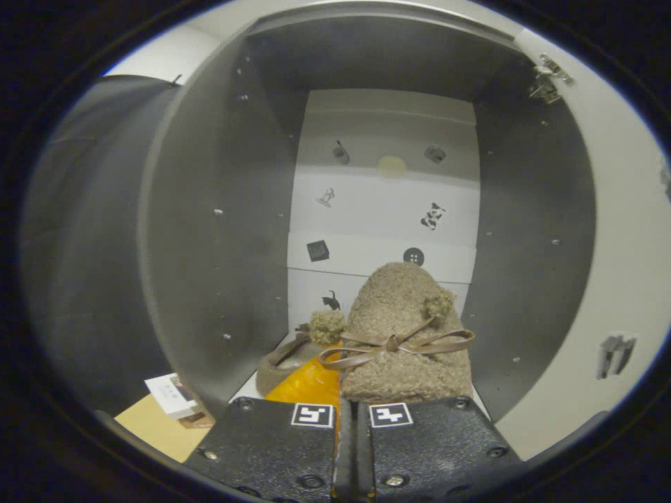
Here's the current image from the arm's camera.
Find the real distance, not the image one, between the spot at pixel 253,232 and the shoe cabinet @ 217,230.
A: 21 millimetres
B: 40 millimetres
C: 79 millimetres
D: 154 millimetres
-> C
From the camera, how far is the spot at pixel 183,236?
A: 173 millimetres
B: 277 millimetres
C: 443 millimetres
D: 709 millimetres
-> A
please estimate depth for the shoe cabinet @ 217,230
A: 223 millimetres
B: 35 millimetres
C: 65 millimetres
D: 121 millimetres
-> A
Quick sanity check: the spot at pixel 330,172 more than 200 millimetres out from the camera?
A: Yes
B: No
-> A
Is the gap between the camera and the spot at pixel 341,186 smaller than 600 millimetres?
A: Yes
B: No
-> A
